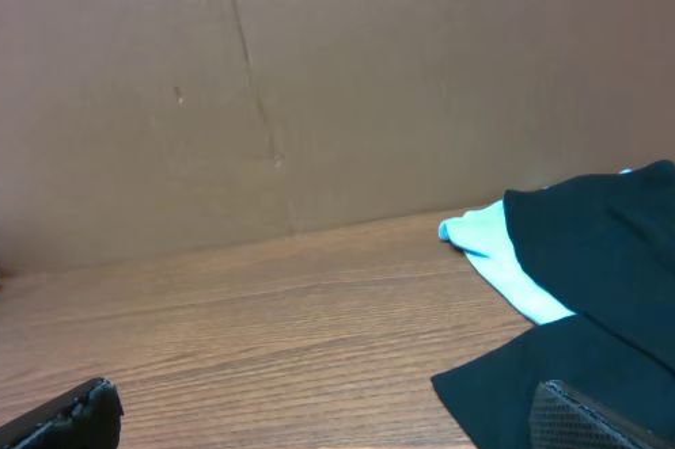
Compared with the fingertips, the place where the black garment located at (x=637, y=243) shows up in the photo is higher.
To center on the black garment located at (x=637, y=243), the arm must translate right.
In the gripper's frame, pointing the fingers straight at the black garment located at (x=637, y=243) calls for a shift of 27.7 centimeters to the right and 9.1 centimeters down.
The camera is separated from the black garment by 38.9 centimeters.
